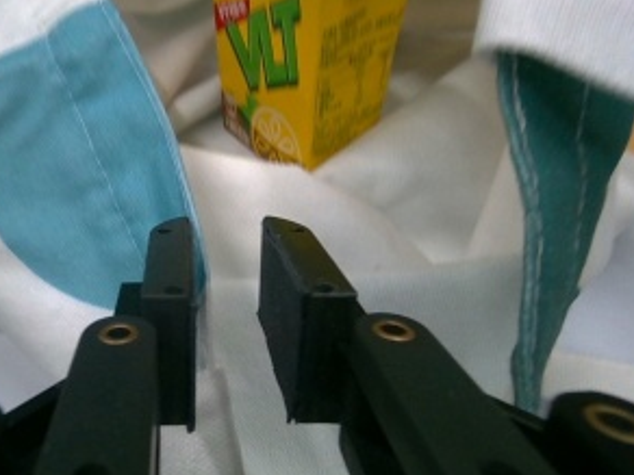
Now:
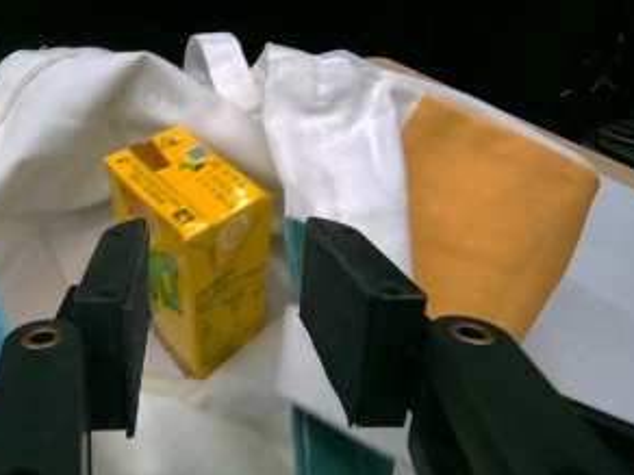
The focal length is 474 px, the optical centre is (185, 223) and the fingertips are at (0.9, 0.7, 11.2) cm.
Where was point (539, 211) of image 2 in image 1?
out of view
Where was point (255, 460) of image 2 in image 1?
[389, 238]
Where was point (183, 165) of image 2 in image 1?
out of view
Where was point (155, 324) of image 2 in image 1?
[250, 128]
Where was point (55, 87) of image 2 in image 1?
out of view
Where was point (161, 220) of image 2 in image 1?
out of view
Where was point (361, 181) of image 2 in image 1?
out of view
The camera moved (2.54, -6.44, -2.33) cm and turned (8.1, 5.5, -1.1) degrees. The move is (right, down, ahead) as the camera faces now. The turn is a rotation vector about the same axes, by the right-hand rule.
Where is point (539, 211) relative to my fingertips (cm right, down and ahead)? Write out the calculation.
Match in image 1: out of view, so can't triangulate
Depth ≈ 19.2 cm
Right of the camera ≈ 14.5 cm
Down from the camera ≈ -0.5 cm
From the fingertips = (right, down, depth) - fingertips = (14.5, -0.5, 19.2) - (0.9, 0.7, 11.2) = (13.6, -1.2, 8.0) cm
Between the fingers? no
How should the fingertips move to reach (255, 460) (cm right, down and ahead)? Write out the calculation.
Match in image 1: (389, 238)
Lens distortion: small
Without the rotation = (389, 238) rotated by (-8.1, -5.5, 1.1) degrees = (339, 308)
Parallax in y = 308 - 460 = -152 px
Pixels from centre = 308 - 223 = 85 px
Depth = (focal length · move down - pixels from centre · move ahead) / parallax = (474 · (-6.44) - 85 · (-2.33)) / (-152) = (-3052.56 - (-198.05)) / (-152) = -2854.51 / (-152) = 18.8 cm
Right of the camera = (x - centre x) · depth / focal length = (255 - 185) · 18.8 / 474 = 2.8 cm
Down from the camera = (y - centre y) · depth / focal length = (460 - 223) · 18.8 / 474 = 9.4 cm
From the fingertips = (right, down, depth) - fingertips = (2.8, 9.4, 18.8) - (0.9, 0.7, 11.2) = (1.9, 8.7, 7.6) cm
Between the fingers? no
